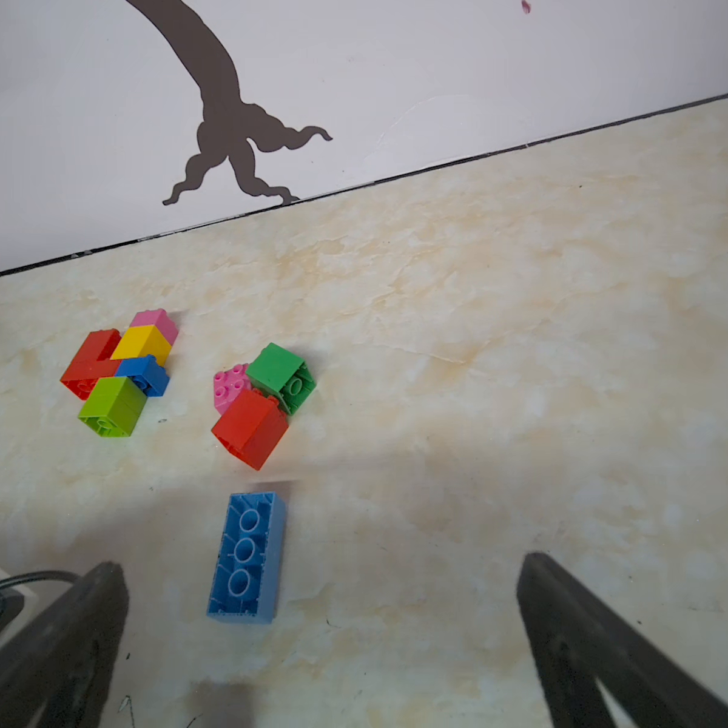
<question>How far should you strafe to line up with the long blue brick at (247, 557)?
A. left 4.8 cm
B. right 4.8 cm</question>
<answer>A</answer>
<question>Along the viewing direction, how far away is the long blue brick at (247, 557)?
A. 25.2 cm
B. 12.2 cm</question>
<answer>A</answer>
